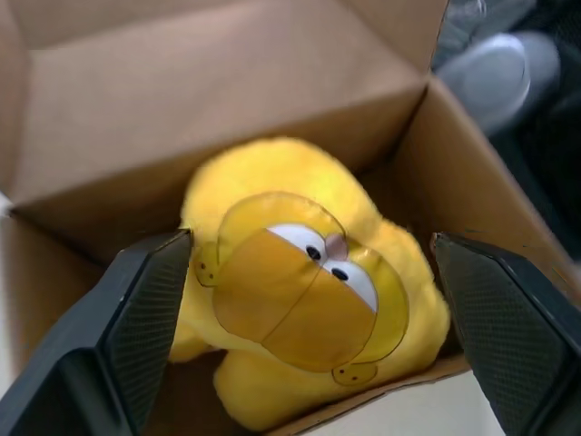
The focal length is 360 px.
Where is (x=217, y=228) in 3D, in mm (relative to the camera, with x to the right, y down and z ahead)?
(-21, 3, 106)

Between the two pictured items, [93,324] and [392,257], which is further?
[392,257]

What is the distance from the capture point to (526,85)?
311 mm

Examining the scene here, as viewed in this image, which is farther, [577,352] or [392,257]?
[392,257]

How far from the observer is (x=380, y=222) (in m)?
0.12

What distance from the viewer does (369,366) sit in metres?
0.12

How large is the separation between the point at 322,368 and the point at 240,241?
50 mm

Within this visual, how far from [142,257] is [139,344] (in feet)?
0.06

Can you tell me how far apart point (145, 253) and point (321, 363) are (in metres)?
0.07

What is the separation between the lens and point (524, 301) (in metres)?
0.07

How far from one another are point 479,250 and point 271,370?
7.6 centimetres

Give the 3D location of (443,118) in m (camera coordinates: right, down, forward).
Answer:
(0.066, -0.043, 0.153)

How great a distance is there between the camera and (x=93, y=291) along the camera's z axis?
2.59 inches

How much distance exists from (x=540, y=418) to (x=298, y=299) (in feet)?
0.21

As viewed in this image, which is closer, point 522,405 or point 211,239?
point 522,405

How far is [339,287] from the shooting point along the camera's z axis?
109 millimetres

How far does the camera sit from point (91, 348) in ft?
0.18

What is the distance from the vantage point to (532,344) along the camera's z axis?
63 mm

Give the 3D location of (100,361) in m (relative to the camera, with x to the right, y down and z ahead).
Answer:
(-0.030, 0.023, 0.056)

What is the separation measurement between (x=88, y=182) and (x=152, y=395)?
0.09 meters

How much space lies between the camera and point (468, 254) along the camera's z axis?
0.282 feet
